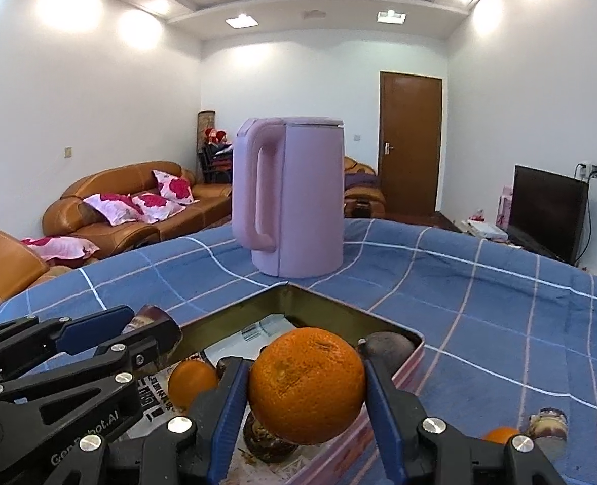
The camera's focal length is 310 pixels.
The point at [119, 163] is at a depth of 279.3 centimeters.
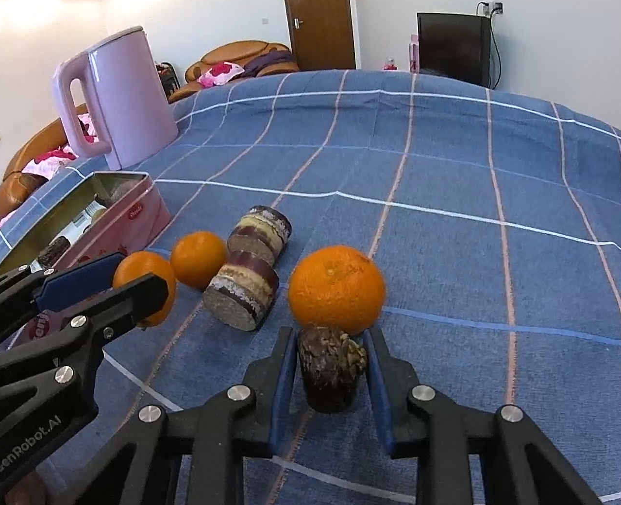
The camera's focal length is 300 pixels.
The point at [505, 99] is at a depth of 24.8 centimeters.
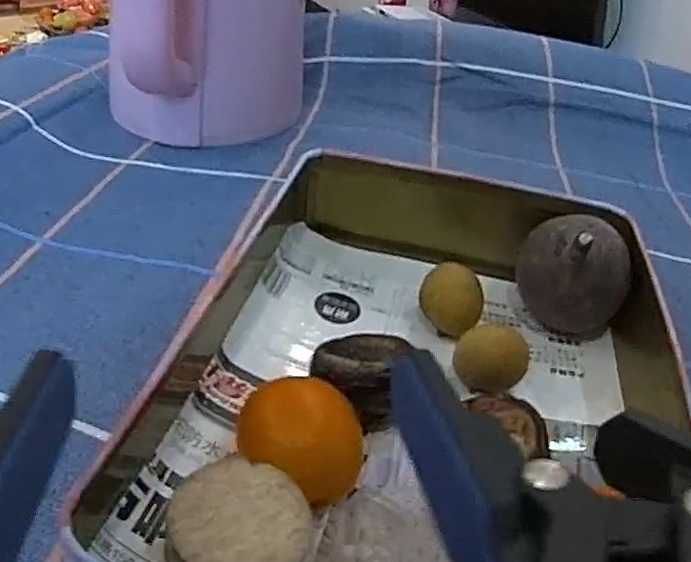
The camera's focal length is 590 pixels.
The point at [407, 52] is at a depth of 42.7 centimeters.
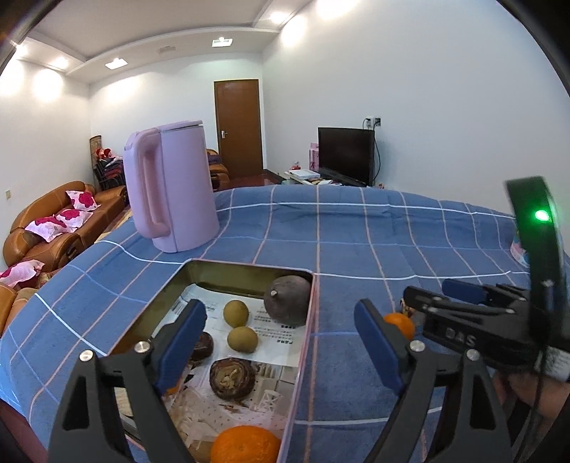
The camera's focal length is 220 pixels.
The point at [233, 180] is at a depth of 406.9 centimeters.
